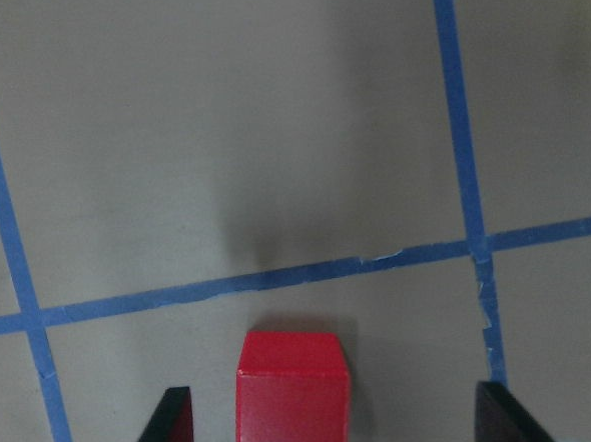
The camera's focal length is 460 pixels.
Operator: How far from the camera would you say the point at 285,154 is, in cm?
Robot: about 23.4 cm
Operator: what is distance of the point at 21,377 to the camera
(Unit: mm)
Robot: about 245 mm
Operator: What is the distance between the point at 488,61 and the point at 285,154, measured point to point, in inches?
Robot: about 4.3 in
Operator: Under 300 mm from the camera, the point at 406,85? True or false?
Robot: true
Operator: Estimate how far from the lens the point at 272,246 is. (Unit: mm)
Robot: about 240 mm
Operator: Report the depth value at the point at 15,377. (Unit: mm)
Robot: about 245 mm
